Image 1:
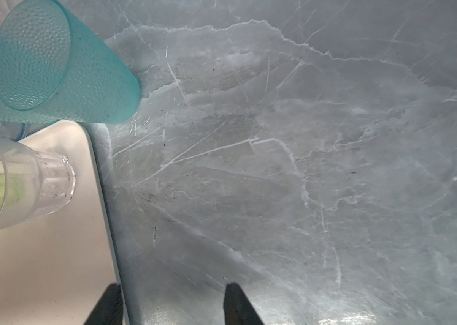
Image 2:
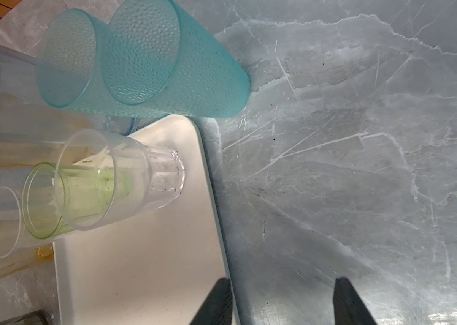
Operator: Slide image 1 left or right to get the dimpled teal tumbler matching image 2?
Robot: right
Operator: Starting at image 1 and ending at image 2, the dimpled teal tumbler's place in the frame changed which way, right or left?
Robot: right
